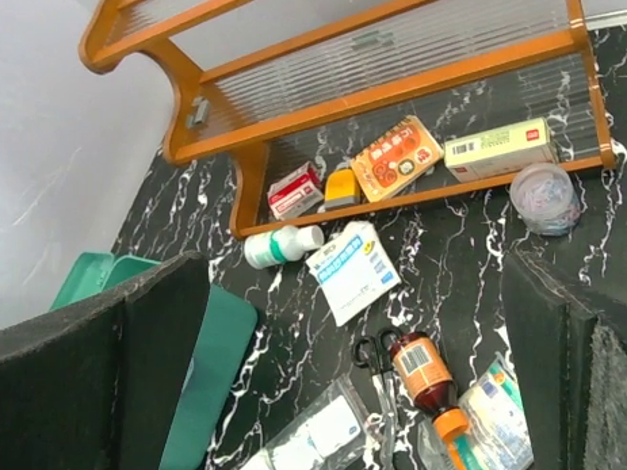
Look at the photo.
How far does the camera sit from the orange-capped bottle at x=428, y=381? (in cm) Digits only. 49.0
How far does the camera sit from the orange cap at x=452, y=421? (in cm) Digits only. 47.1
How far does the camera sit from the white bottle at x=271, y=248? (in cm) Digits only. 66.5
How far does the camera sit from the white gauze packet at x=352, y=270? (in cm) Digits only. 62.5
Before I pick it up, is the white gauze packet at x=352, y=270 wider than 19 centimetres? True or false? False
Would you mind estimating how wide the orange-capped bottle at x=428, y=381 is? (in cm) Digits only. 4.1
